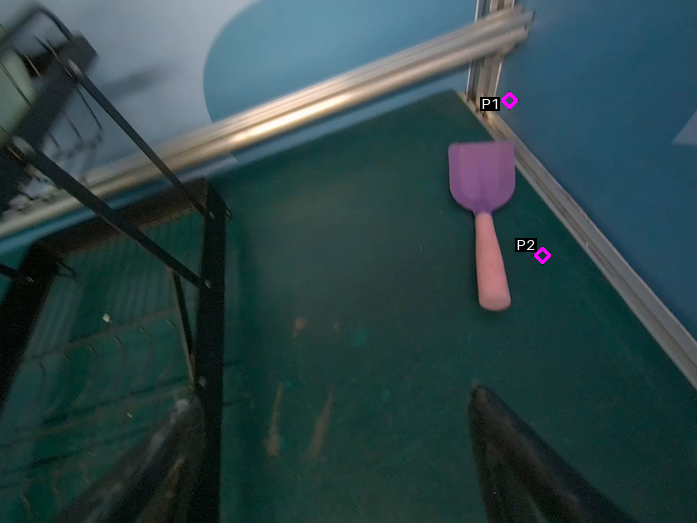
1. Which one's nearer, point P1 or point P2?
point P2
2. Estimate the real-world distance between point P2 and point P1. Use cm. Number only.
22.8
